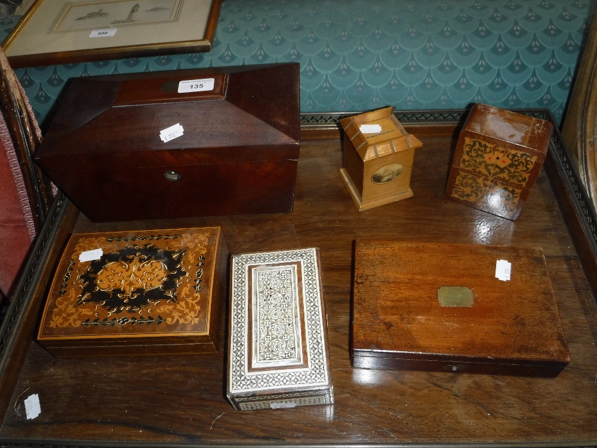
the mother-of-pearl inlaid box near (277, 332) z distance from camera:
0.650m
dist the white paper tag near (196, 85) to the mother-of-pearl inlaid box near (277, 332):
0.301m
the sarcophagus shaped wooden box near (177, 142) or the white paper tag near (196, 85) larger:
The sarcophagus shaped wooden box
the inlaid box lid near (136, 293) to the sarcophagus shaped wooden box near (177, 142) dist:
0.169m
real length of the inlaid box lid near (136, 293):
0.194m
